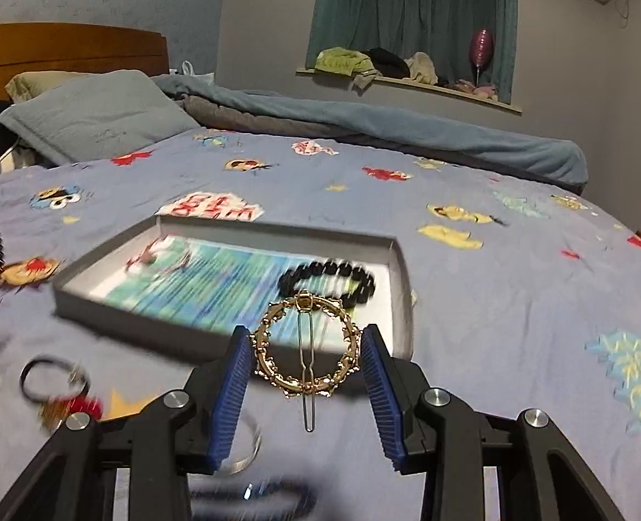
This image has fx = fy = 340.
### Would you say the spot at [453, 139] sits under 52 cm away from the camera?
no

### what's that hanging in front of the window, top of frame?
Dark teal curtains

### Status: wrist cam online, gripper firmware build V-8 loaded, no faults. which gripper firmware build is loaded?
The gripper firmware build is V-8.

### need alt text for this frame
A gripper with blue pads holds a gold ring-shaped accessory above a bed with a cartoon-print sheet.

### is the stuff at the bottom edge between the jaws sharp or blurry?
It's blurry, especially the dark beaded band at the bottom.

